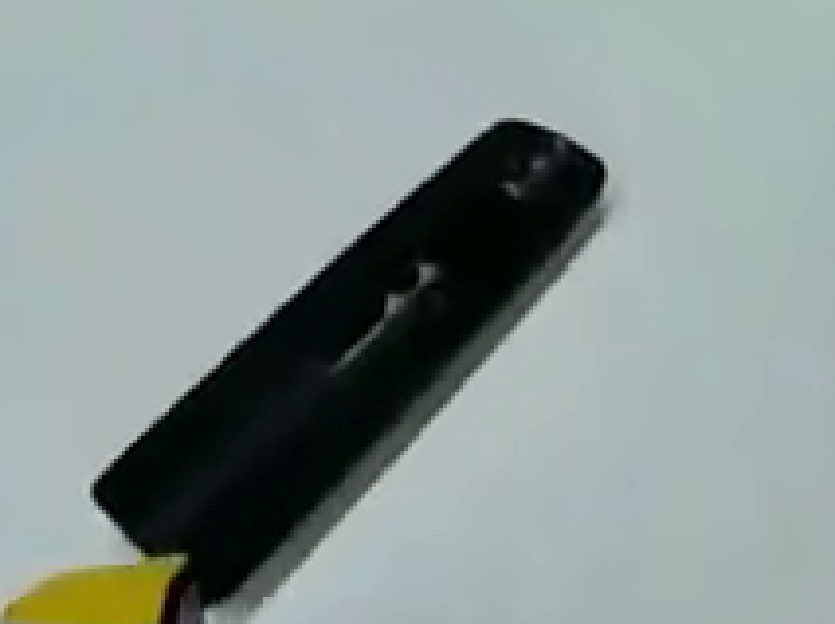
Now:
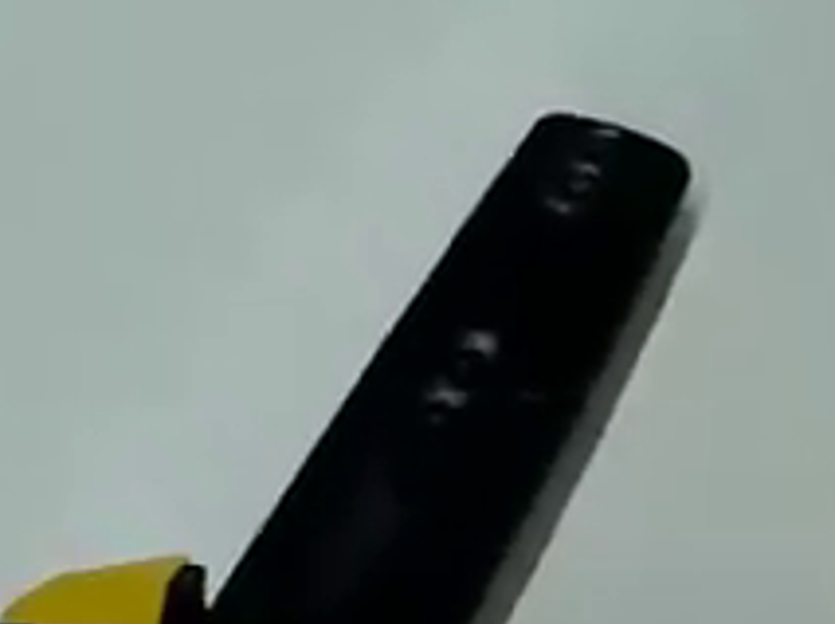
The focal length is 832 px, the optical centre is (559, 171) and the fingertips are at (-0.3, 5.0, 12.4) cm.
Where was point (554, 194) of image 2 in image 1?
[508, 180]
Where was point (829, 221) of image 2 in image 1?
[722, 241]
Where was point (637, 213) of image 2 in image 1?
[554, 206]
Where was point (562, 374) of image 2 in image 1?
[453, 327]
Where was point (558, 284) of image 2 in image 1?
[481, 246]
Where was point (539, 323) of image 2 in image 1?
[463, 276]
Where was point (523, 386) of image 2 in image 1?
[434, 316]
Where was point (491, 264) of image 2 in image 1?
[434, 225]
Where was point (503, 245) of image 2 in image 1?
[447, 212]
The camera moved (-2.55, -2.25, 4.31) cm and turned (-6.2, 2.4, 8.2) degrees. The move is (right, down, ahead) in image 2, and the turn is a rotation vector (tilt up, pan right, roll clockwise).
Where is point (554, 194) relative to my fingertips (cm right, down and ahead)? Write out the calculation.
Match in image 1: (508, 180)
Lens distortion: small
With the camera's turn undone = (508, 180) rotated by (6.2, -2.4, -8.2) degrees = (468, 100)
Disparity in y = 100 − 194 = -94 px
Pixels from centre = 100 − 171 = -71 px
Depth = (focal length × move down − pixels from centre × move ahead) / disparity = (832 × (-2.25) − (-71) × 4.31) / (-94) = (-1872 − (-306.01)) / (-94) = -1565.99 / (-94) = 16.7 cm
Right of the camera = (x − centre x) × depth / focal length = (554 − 559) × 16.7 / 832 = -0.1 cm
Down from the camera = (y − centre y) × depth / focal length = (194 − 171) × 16.7 / 832 = 0.5 cm
Offset = (right, down, depth) − fingertips = (-0.1, 0.5, 16.7) − (-0.3, 5.0, 12.4) = (0.2, -4.5, 4.3) cm
Between the fingers? no
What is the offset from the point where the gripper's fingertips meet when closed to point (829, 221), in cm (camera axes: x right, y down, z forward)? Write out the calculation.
Match in image 1: (722, 241)
Lens distortion: small
With the camera's turn undone = (722, 241) rotated by (6.2, -2.4, -8.2) degrees = (688, 130)
Disparity in x = 688 − 829 = -141 px
Pixels from centre = 688 − 559 = 129 px
Depth = (focal length × move right − pixels from centre × move ahead) / disparity = (832 × (-2.55) − 129 × 4.31) / (-141) = (-2121.6 − 555.99) / (-141) = -2677.59 / (-141) = 19.0 cm
Right of the camera ≈ 6.4 cm
Down from the camera ≈ 1.2 cm
Offset = (right, down, depth) − fingertips = (6.4, 1.2, 19.0) − (-0.3, 5.0, 12.4) = (6.7, -3.8, 6.6) cm
Between the fingers? no
